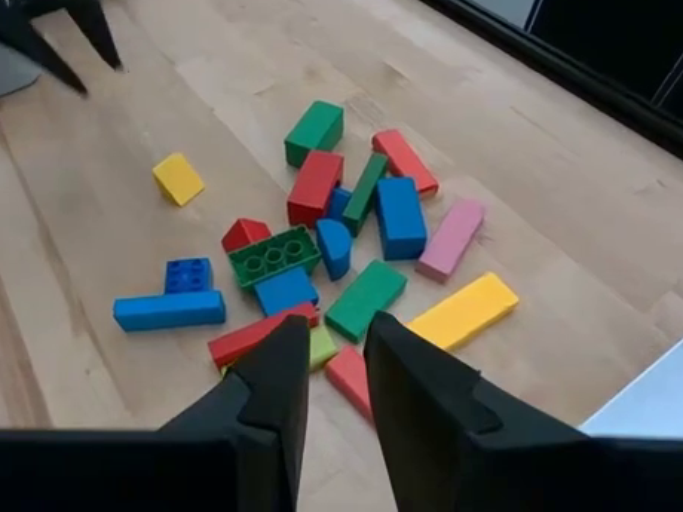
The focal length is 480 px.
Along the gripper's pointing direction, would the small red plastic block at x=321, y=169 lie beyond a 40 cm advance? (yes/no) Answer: no
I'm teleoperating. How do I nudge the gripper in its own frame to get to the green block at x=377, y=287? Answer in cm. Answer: 4.8 cm to the right, 9.4 cm down and 21.9 cm forward
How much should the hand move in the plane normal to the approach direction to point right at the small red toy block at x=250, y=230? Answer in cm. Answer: 4.8 cm to the left and 6.6 cm down
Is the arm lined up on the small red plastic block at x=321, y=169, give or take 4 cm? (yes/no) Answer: yes
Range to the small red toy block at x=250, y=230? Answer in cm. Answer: 37.7 cm
